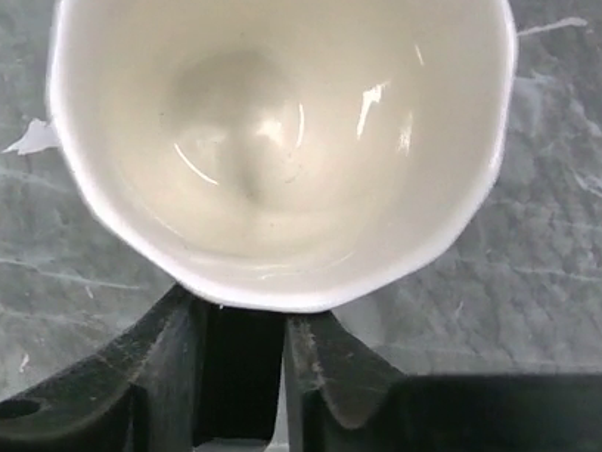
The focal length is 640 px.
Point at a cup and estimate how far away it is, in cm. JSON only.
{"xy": [282, 83], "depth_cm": 15.1}
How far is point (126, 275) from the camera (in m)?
0.218
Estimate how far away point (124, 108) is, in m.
0.133
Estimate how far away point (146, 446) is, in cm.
8.3
